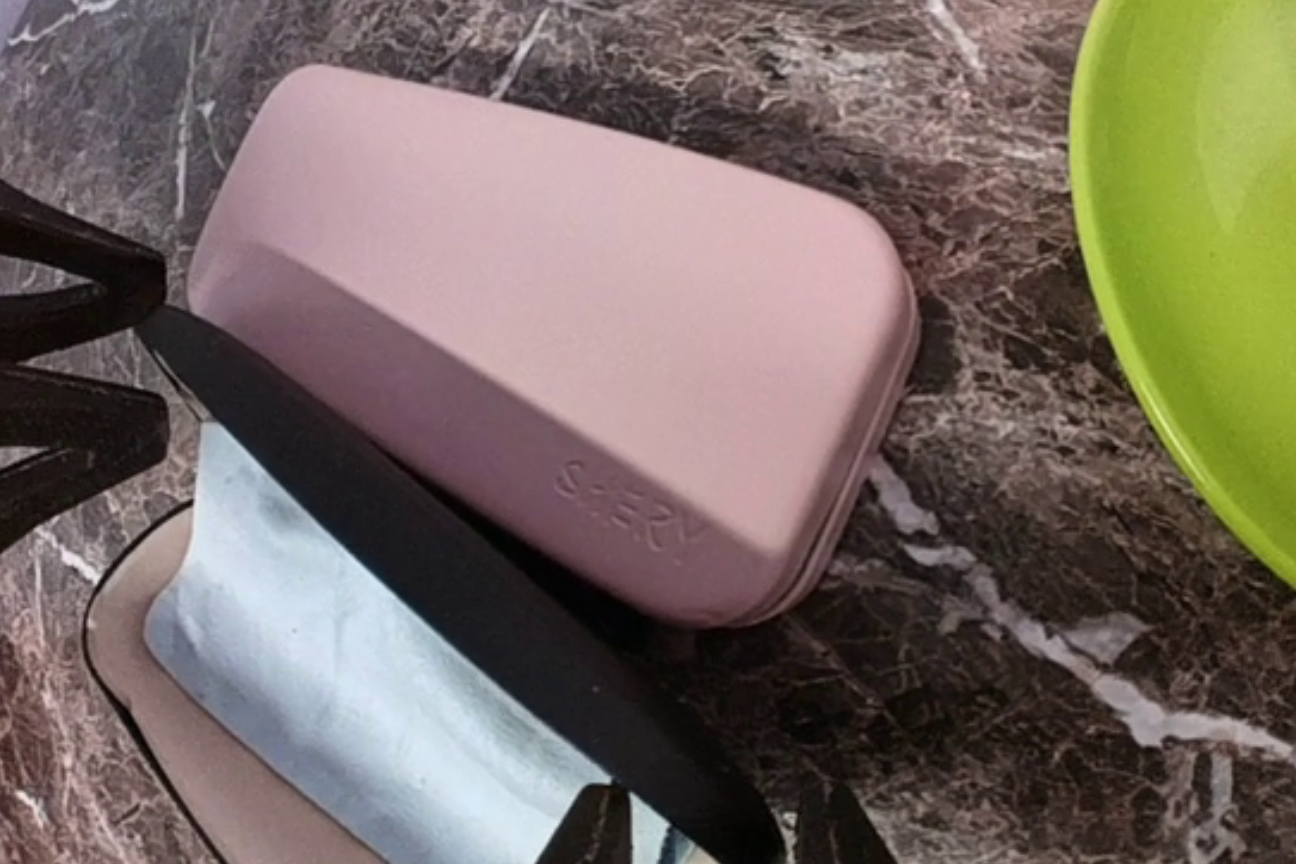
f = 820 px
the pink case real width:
0.066 m
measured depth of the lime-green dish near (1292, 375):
0.112 m
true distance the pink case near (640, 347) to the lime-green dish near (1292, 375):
0.107 m
